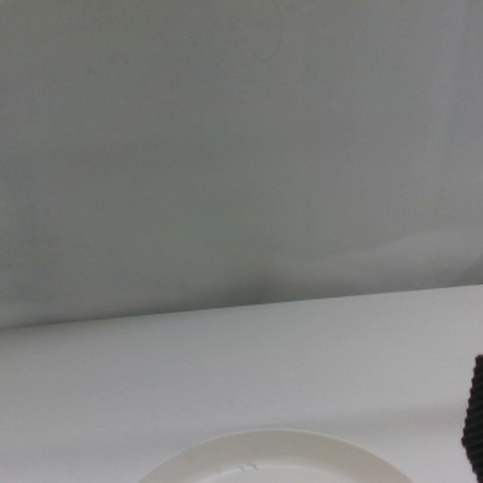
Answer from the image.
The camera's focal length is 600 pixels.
Query: Next target the white bowl at [271, 460]: what gripper-frame move gets the fingertips there? Answer in millimeters. Answer in a sentence.
Result: 42 millimeters right, 193 millimeters down and 219 millimeters forward to get there.
